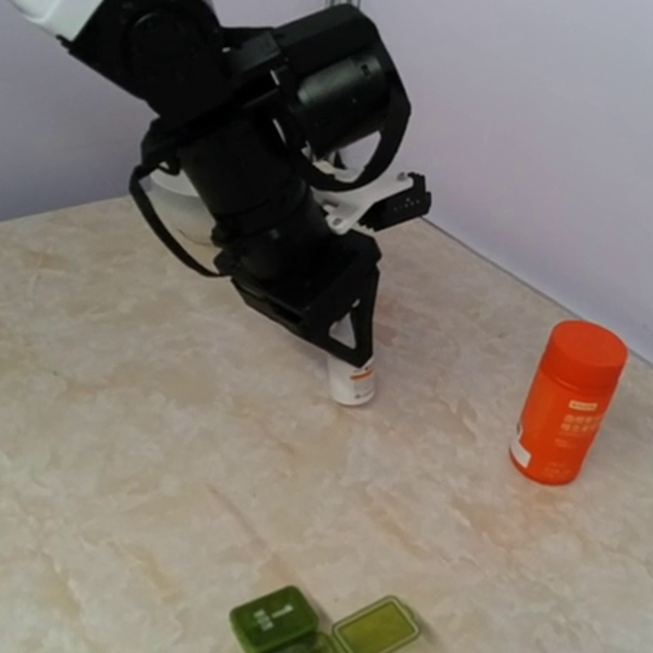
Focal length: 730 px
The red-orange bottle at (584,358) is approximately 51 millimetres in width.
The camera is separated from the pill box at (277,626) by 350 millimetres.
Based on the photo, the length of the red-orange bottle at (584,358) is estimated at 115 millimetres.
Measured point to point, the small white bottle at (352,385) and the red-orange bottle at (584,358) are 166 millimetres apart.
